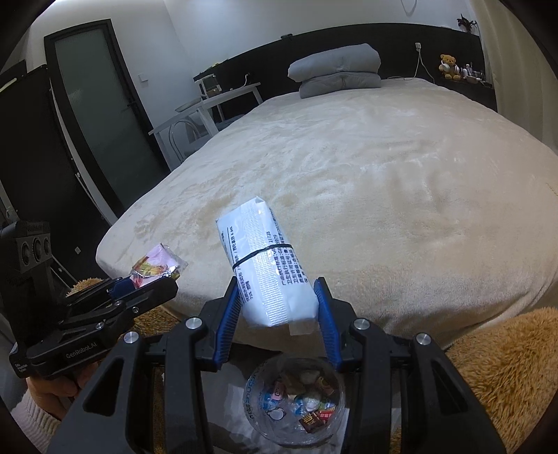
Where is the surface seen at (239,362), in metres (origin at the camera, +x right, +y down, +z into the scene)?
(-0.123, 0.433, 0.612)

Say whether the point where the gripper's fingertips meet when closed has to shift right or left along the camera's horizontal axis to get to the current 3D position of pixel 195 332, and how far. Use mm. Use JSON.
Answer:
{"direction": "left", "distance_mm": 32}

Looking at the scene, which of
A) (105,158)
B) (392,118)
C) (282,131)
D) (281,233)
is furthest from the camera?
(105,158)

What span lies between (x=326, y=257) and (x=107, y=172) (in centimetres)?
159.8

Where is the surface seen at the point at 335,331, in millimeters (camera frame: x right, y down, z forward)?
(23, 38, 74)

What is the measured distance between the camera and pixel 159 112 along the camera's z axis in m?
1.479

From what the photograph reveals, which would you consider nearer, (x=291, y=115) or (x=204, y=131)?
(x=291, y=115)

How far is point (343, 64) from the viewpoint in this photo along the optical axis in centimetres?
108.6

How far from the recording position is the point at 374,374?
0.164 ft

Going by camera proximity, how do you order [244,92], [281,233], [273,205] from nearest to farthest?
[281,233] → [273,205] → [244,92]

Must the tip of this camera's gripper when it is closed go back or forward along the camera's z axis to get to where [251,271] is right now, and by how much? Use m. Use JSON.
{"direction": "back", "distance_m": 0.026}

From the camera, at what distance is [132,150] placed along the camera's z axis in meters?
1.304

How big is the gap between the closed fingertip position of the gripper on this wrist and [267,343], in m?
0.234

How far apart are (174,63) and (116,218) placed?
5.549 feet

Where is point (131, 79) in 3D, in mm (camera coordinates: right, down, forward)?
(-1204, -1269, 1120)

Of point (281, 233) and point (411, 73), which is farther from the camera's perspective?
point (411, 73)

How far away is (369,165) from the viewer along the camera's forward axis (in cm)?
32.5

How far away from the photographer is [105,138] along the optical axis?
1.068 m

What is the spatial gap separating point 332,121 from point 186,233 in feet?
1.659

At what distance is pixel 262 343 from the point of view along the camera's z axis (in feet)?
1.058

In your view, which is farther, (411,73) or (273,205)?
(411,73)

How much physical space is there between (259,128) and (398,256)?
0.777 m

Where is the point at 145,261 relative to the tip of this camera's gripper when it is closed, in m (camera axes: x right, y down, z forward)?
(-0.113, -0.012, 0.028)

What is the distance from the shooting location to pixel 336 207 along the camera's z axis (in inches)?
11.01

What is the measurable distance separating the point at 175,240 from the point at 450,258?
0.425 metres

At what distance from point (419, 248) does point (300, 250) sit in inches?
5.71

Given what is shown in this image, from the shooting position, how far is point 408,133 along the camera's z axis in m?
0.386
